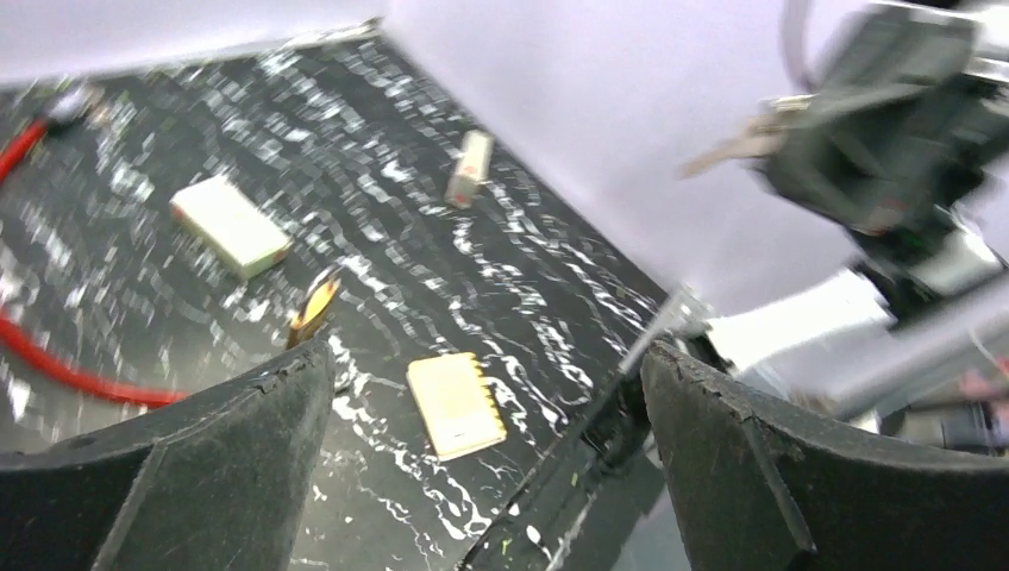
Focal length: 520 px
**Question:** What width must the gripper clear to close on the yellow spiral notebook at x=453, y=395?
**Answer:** The real-world width of the yellow spiral notebook at x=453, y=395 is close to 8.3 centimetres.

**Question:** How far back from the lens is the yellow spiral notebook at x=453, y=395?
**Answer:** The yellow spiral notebook at x=453, y=395 is at a depth of 55.4 centimetres.

